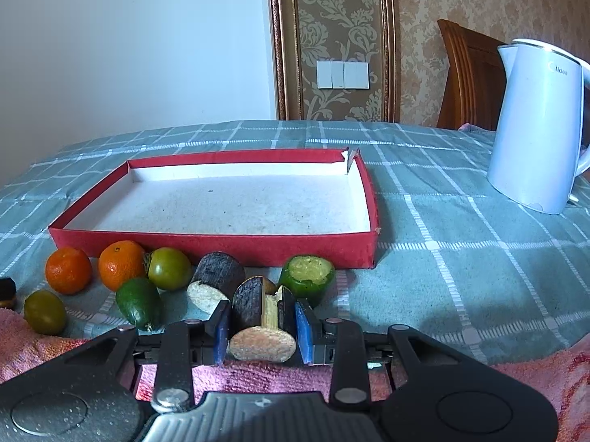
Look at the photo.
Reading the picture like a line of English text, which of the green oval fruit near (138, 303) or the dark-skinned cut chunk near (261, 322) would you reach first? The green oval fruit
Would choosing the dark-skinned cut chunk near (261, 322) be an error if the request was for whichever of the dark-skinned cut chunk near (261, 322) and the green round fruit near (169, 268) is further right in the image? No
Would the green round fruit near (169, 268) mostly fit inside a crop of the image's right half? No
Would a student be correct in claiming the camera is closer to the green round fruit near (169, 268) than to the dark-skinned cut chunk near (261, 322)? No
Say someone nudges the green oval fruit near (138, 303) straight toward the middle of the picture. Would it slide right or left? Right
